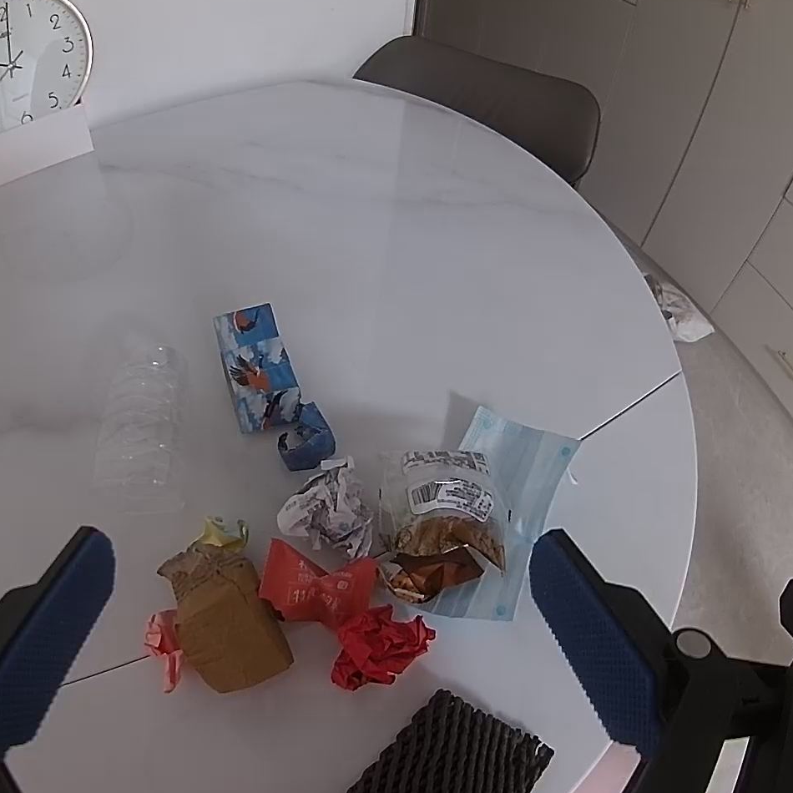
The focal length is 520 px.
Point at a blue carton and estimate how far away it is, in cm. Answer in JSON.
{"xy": [258, 369], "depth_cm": 39.2}
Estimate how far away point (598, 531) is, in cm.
35.5
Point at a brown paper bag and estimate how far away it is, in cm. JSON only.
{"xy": [230, 636], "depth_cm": 26.9}
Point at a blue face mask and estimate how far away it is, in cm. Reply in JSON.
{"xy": [527, 459], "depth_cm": 36.4}
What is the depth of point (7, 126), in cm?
58.2
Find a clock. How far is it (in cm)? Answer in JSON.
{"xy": [17, 56], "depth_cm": 52.5}
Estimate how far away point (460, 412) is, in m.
0.415
